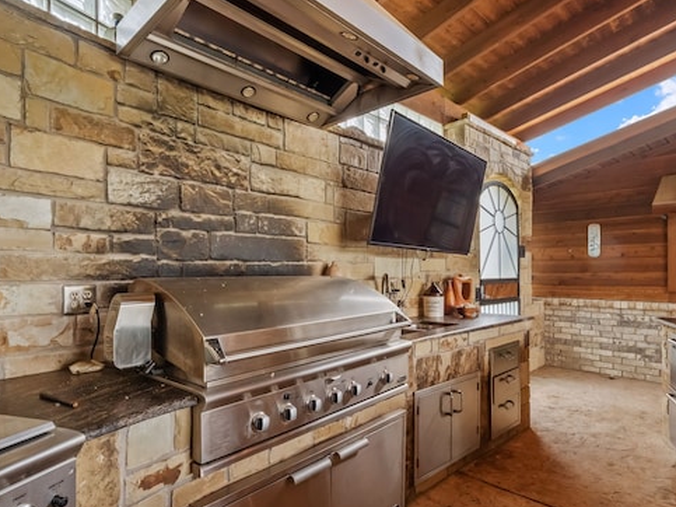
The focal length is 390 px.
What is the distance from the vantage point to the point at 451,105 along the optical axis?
382 centimetres

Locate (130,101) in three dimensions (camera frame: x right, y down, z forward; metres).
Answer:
(-0.88, -0.64, 1.69)

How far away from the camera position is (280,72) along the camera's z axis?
199cm

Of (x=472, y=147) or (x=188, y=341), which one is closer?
(x=188, y=341)

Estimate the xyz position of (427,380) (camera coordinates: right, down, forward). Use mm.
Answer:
(510, 723, 2195)

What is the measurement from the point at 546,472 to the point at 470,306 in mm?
1260

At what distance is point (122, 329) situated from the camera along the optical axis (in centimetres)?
138

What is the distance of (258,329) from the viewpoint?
1.41 metres

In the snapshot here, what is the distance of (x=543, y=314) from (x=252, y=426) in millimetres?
5410

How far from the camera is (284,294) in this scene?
69.0 inches

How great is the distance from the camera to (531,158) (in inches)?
198

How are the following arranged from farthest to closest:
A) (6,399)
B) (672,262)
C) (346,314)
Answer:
(672,262)
(346,314)
(6,399)

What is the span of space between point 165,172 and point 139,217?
241 millimetres

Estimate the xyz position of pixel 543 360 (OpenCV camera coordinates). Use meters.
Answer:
(2.96, 1.54, 5.54)

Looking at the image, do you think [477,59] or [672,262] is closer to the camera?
[477,59]

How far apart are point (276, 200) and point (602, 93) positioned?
12.7 ft

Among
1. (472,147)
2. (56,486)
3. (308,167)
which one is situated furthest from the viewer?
(472,147)

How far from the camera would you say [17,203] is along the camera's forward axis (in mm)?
1398

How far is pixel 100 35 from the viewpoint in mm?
1650

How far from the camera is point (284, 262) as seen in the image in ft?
7.44

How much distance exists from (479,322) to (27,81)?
9.07 ft

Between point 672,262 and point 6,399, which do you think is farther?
point 672,262

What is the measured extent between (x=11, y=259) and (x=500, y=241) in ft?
14.2
